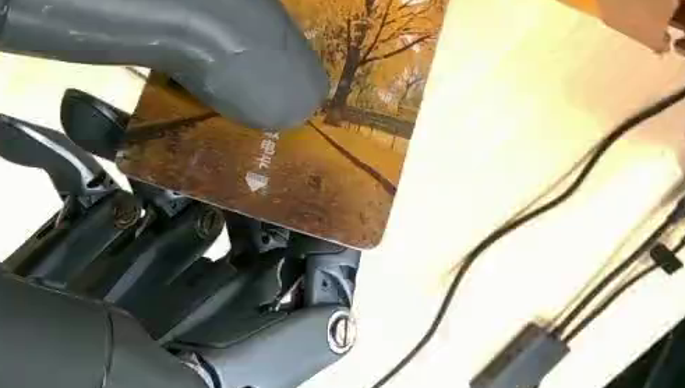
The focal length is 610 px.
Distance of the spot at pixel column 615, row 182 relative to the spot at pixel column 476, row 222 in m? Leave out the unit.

0.108

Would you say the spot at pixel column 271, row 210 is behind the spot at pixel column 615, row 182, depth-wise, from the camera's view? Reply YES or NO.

NO

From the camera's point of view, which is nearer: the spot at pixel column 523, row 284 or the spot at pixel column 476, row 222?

spot at pixel column 476, row 222

